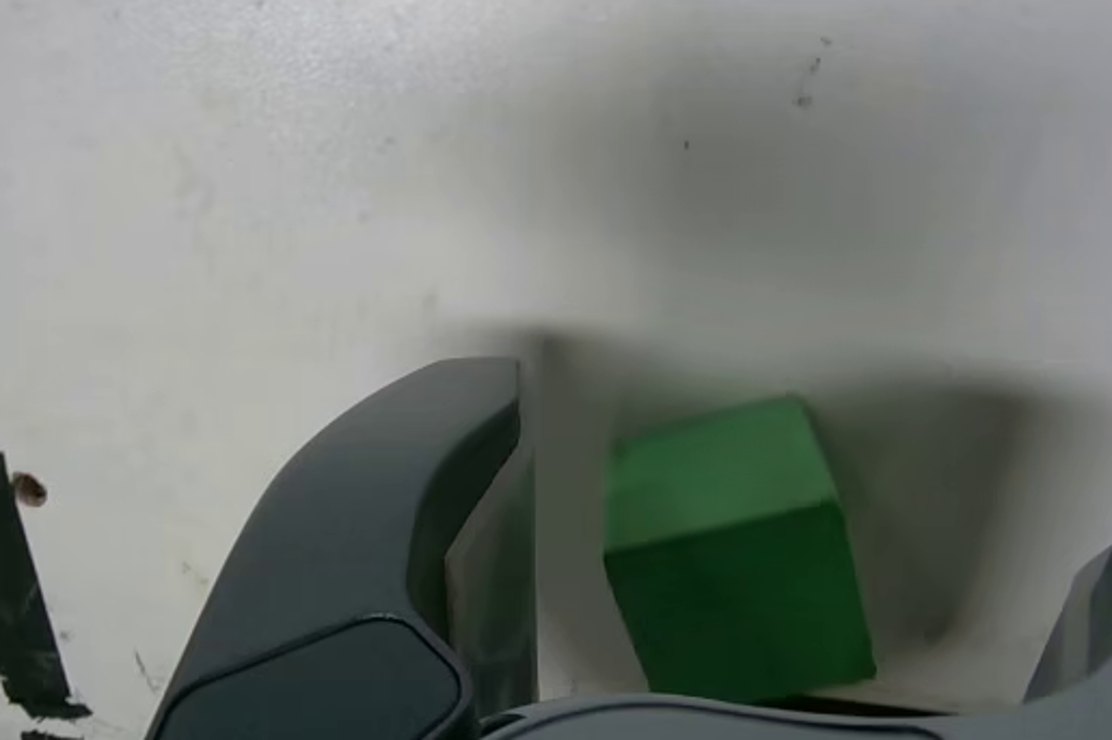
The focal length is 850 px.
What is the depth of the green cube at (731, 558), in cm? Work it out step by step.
Real size ≈ 3.8 cm
Edge pixels: (612, 586), (846, 533)
Size in pixels = √((846 − 612)² + (586 − 533)²) = 240 px
Depth = focal length × real size / size in pixels = 850 × 3.8 / 240 = 13.5 cm
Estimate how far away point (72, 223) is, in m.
0.159
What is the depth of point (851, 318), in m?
0.151
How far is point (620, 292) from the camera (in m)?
0.154
